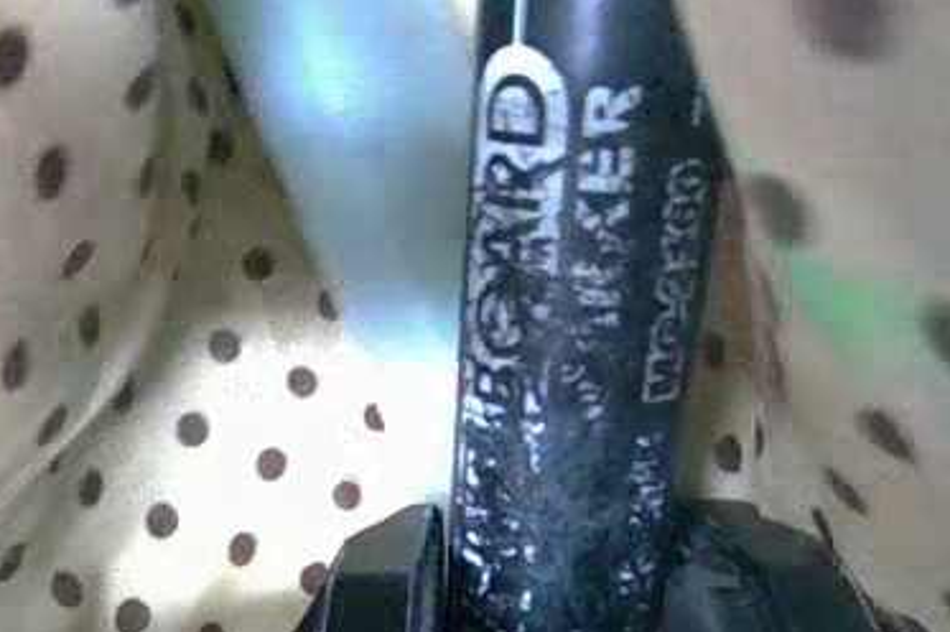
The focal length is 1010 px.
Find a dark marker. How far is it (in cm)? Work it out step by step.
Position in the image: (574, 340)
Edges: (458, 357), (687, 370)
Size in the image = √((687 - 458)² + (370 - 357)²) = 229 px
Actual size ≈ 1.8 cm
Distance = focal length × actual size / size in the image = 1010 × 1.8 / 229 = 7.9 cm
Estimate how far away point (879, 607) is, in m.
0.08
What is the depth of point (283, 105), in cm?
10.8
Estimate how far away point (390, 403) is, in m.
0.12
